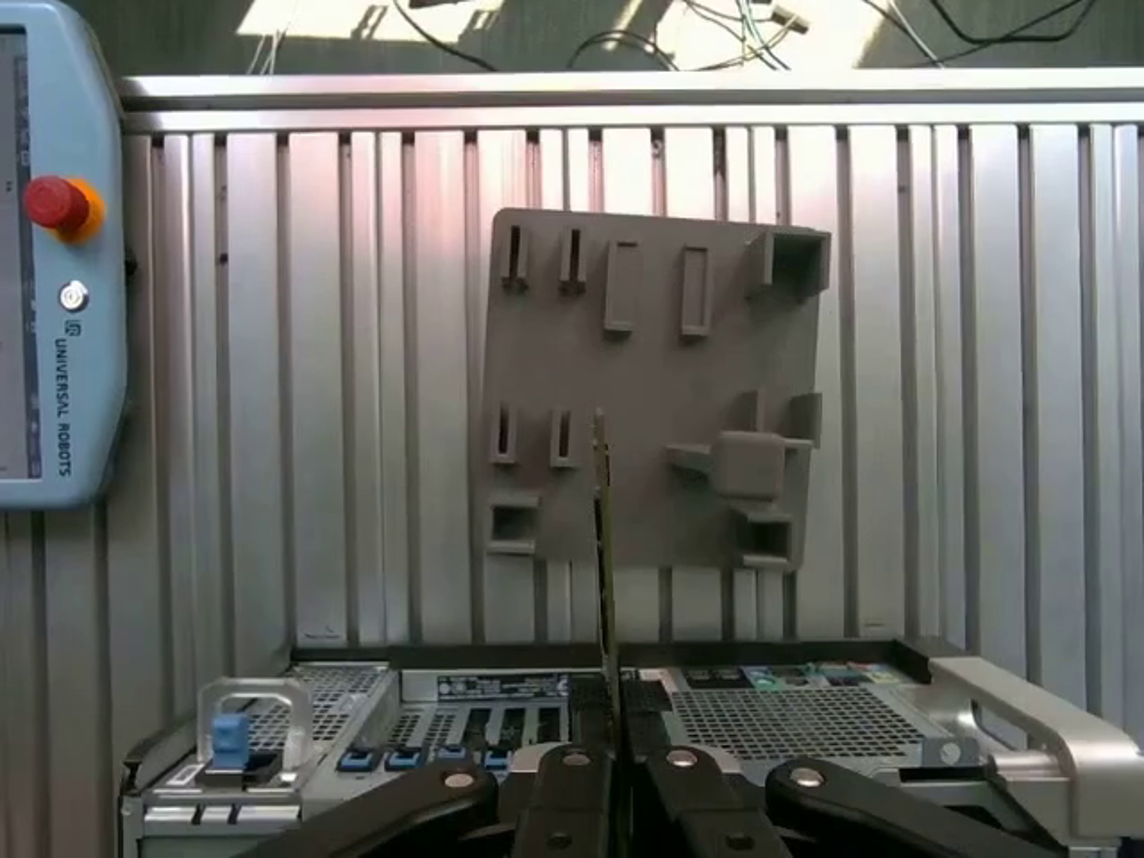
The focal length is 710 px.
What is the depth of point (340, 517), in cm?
44.5
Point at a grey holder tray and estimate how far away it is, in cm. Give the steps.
Pixel: (669, 322)
Opposite edges: (639, 565), (664, 219)
Apparent span = sqrt((664 - 639)^2 + (565 - 219)^2) = 347 px
Physical span: about 21.6 cm
Depth = focal length * physical span / apparent span = 710 * 21.6 / 347 = 44.2 cm
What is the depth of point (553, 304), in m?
0.44
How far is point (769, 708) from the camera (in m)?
0.36
